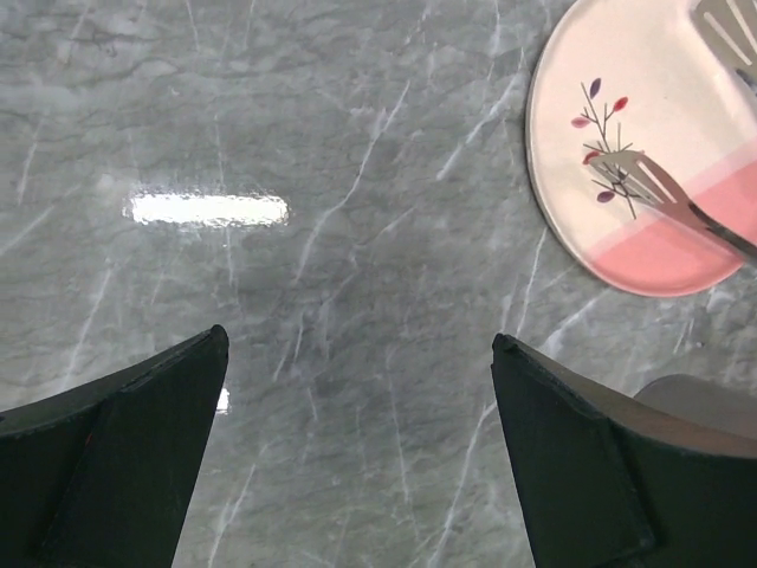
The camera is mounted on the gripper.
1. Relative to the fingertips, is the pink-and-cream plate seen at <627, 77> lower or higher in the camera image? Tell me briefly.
In the camera image, the pink-and-cream plate seen at <627, 77> appears higher than the fingertips.
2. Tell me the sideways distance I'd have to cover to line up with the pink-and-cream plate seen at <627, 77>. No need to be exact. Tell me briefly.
From here, 16 centimeters to the right.
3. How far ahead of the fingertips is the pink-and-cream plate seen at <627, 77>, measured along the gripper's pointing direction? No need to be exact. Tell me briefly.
Around 21 centimeters to go.
